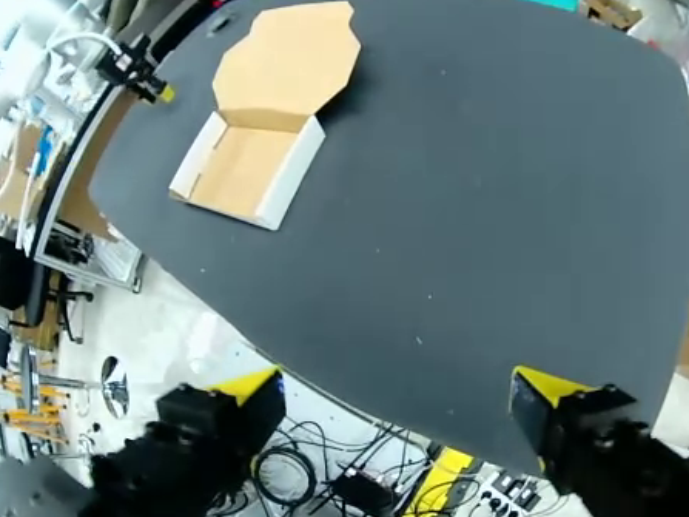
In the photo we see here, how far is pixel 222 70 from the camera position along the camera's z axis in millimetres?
439

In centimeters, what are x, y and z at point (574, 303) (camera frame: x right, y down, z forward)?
(21.9, 4.6, 25.4)

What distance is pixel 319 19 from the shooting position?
1.189 ft

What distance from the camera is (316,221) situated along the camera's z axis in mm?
370

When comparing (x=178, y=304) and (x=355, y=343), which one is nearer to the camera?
(x=355, y=343)

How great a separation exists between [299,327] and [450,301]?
160 mm

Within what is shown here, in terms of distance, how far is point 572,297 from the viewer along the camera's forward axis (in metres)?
0.256

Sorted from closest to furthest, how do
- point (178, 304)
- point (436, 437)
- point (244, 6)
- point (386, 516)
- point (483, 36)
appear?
1. point (436, 437)
2. point (483, 36)
3. point (244, 6)
4. point (386, 516)
5. point (178, 304)

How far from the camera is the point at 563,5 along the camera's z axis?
0.991 m

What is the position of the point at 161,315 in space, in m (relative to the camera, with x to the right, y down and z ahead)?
(-0.951, 0.292, 1.455)

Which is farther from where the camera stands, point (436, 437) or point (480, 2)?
point (480, 2)

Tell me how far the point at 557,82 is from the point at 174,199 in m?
0.602

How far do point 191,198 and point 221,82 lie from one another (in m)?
0.190

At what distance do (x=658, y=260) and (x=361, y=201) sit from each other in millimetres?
350

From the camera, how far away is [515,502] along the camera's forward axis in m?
0.703

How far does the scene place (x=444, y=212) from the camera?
1.060 feet

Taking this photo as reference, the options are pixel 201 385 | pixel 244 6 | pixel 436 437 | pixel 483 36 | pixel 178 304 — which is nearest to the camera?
pixel 436 437

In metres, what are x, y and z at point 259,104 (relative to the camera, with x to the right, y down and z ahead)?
(-0.124, -0.211, 0.404)

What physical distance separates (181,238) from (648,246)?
2.004ft

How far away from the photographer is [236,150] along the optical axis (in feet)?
1.485

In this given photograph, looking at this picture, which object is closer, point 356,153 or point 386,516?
point 356,153

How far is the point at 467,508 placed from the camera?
0.773m

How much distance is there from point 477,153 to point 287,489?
114.1 centimetres
